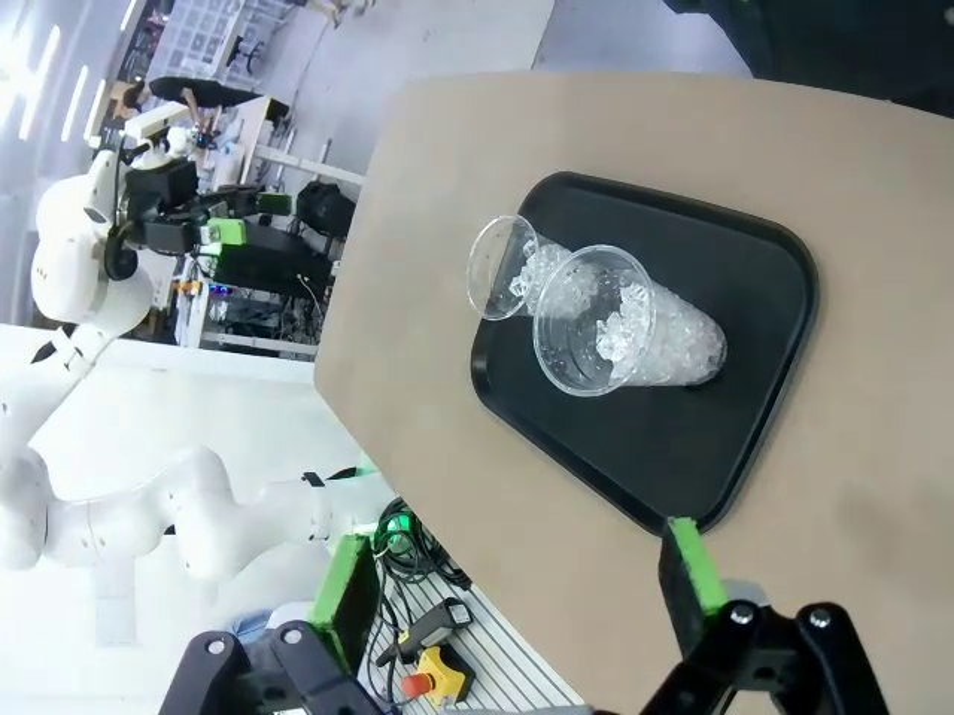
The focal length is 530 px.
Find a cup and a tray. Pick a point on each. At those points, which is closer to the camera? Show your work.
Cup: at (611, 328), depth: about 36.3 cm
Tray: at (664, 450), depth: about 42.5 cm
Depths: 36.3 < 42.5
Closer to the camera: cup
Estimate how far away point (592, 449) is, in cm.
48.3
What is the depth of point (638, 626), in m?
0.424
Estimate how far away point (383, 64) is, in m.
2.914
